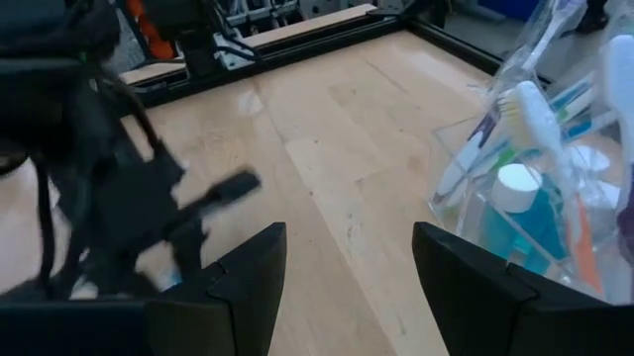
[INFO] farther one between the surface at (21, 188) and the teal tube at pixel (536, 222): The surface at (21, 188).
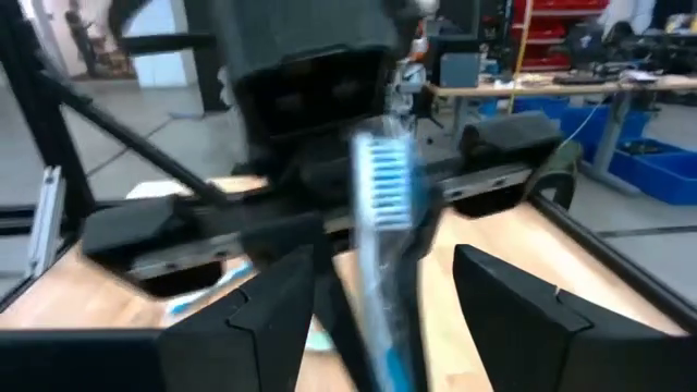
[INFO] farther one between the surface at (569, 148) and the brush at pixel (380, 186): The surface at (569, 148).
